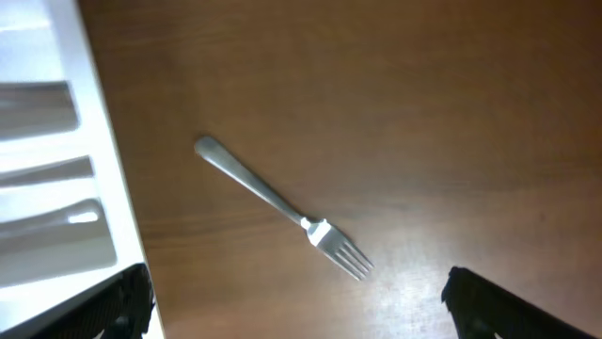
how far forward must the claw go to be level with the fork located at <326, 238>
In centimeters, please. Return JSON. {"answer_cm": 16.2}
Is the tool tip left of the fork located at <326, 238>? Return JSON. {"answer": true}
